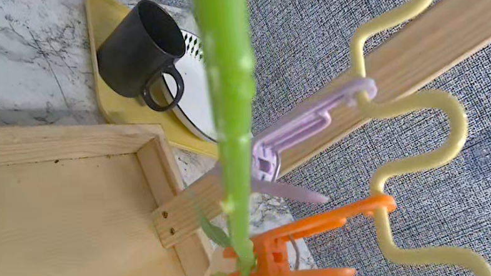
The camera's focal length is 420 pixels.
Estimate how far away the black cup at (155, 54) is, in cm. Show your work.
Actual size ≈ 11.4 cm
Endpoints: (121, 94), (179, 27)
Apparent size = sqrt((179 - 121)^2 + (94 - 27)^2) = 89 px
Distance from the camera = focal length * actual size / apparent size = 420 * 11.4 / 89 = 53.8 cm
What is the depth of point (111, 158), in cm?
51.1
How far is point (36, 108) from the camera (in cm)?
46.5
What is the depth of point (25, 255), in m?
0.388
